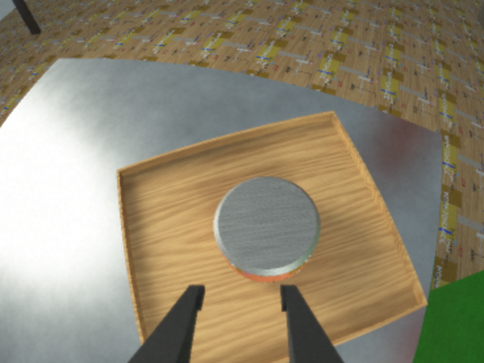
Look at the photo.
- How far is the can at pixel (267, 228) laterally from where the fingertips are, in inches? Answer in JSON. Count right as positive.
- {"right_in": 0.6}
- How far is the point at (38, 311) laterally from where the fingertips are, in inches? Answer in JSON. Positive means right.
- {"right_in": -8.6}
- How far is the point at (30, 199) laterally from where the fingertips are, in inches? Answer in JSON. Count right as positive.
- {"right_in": -10.8}
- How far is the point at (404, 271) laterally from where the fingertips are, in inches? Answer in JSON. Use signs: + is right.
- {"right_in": 5.6}
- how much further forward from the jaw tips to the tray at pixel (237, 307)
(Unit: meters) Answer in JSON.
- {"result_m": 0.051}
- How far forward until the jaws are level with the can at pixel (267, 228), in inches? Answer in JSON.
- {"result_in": 2.9}
